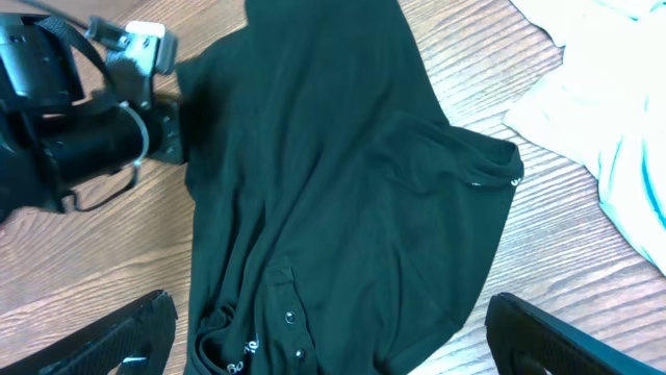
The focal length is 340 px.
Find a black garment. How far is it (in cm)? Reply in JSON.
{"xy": [352, 194], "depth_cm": 34.0}
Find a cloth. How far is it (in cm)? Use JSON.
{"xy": [590, 113], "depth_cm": 29.8}
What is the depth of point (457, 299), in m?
0.30
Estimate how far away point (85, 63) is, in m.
0.52
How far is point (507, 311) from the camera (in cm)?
8.5
